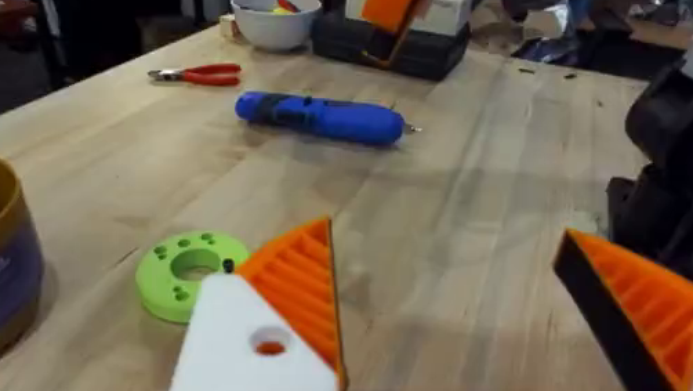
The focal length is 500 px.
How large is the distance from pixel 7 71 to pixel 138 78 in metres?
3.020

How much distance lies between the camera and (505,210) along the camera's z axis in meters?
0.515

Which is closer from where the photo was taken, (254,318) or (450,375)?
(254,318)

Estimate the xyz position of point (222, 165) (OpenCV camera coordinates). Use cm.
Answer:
(-13.6, -3.3, 55.1)

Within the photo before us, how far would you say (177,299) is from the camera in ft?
1.185

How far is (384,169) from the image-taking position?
0.567 metres

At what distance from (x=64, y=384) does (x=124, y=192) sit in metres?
0.223

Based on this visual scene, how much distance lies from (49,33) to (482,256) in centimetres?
291.4

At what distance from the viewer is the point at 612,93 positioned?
818 millimetres

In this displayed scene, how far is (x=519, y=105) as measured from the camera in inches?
29.45

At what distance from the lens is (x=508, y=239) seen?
1.559ft

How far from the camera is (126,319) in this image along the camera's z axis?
1.177ft

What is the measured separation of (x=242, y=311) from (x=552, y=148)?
58.3cm

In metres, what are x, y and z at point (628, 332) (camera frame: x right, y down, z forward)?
(0.088, 0.043, 0.158)

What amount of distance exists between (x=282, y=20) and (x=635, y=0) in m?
1.507

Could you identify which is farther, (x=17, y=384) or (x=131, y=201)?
(x=131, y=201)

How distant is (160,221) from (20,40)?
384.5 centimetres

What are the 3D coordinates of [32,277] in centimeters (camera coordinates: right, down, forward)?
(-21.2, 5.5, 33.1)

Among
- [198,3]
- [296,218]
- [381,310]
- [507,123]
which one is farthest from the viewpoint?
[198,3]

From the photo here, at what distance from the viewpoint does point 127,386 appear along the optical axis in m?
0.314

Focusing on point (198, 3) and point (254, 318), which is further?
point (198, 3)

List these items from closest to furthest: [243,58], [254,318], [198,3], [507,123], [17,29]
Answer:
[254,318]
[507,123]
[243,58]
[198,3]
[17,29]

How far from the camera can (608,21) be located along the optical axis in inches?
66.55
